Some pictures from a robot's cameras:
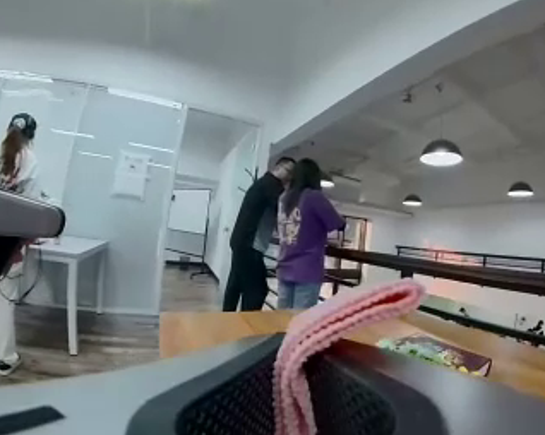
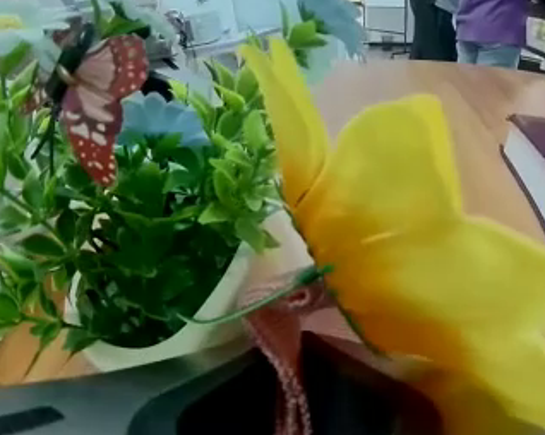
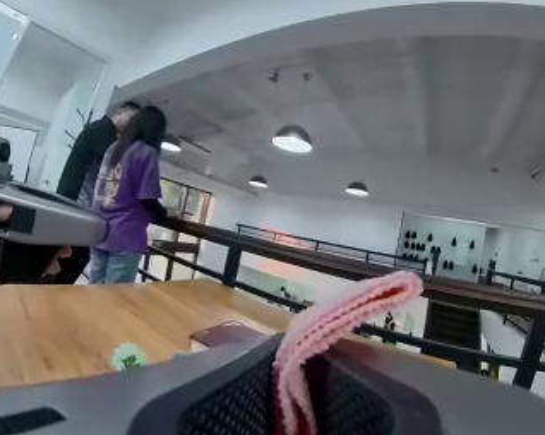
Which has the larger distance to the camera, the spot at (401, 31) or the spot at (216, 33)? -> spot at (216, 33)
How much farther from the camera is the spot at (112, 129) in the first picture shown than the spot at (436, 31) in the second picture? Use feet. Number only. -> 4
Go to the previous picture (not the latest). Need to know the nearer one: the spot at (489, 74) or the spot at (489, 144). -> spot at (489, 144)
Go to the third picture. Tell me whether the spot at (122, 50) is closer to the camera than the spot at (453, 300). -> No
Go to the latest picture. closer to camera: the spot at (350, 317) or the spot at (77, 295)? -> spot at (350, 317)
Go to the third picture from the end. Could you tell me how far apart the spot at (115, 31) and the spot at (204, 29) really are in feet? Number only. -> 3
